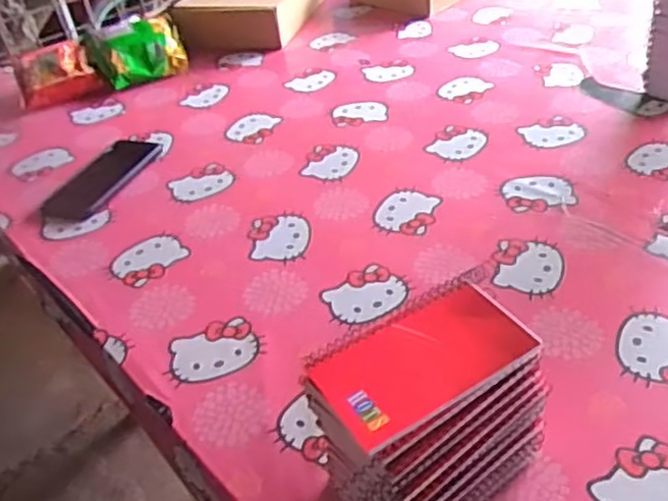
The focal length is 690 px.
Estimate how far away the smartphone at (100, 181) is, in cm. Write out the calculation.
Opposite edges: (48, 222), (149, 141)
Physical size across the view ≈ 16.8 cm
Apparent size = √((149 − 48)² + (222 − 141)²) = 129 px
Distance from the camera = focal length × physical size ÷ apparent size = 690 × 16.8 ÷ 129 = 89.9 cm
